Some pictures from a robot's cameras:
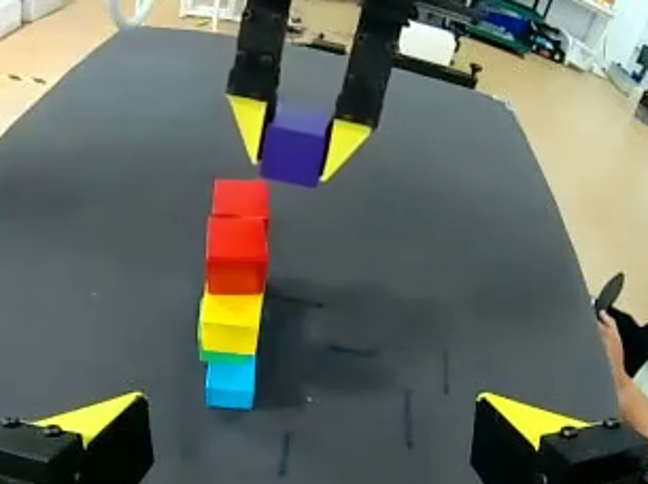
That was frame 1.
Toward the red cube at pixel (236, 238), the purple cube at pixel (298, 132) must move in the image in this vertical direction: down.
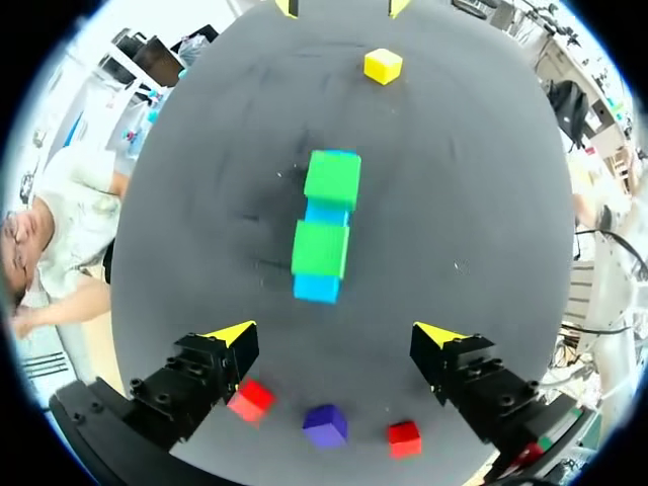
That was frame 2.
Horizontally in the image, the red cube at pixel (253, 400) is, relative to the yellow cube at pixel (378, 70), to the left.
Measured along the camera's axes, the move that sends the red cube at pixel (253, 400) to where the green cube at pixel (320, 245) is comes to 3 inches to the right, 6 inches up and 1 inch back.
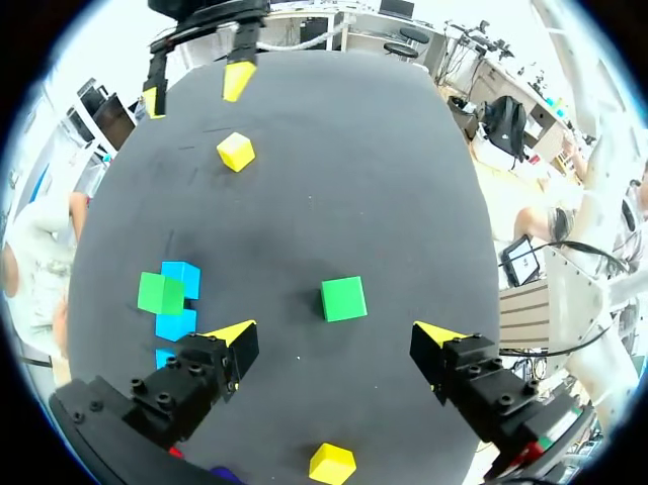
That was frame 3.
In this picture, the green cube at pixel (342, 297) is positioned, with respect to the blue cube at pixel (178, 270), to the right.
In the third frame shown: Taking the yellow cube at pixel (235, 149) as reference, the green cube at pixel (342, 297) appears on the right side in the photo.
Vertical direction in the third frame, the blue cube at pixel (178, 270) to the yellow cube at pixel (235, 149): up.
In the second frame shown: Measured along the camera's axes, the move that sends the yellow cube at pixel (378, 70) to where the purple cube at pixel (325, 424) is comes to 2 inches to the left, 14 inches down and 1 inch back.
